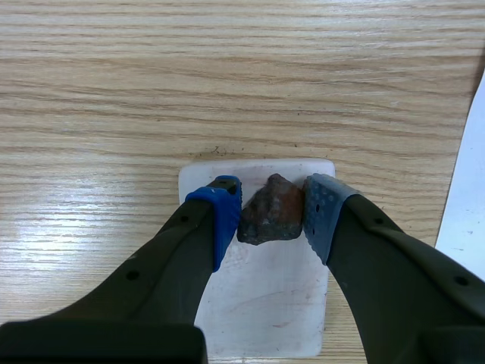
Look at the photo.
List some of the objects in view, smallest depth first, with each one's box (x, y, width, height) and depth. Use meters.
white rectangular plate: [179, 158, 156, 199], 0.135 m
white paper sheet: [436, 78, 49, 203], 0.136 m

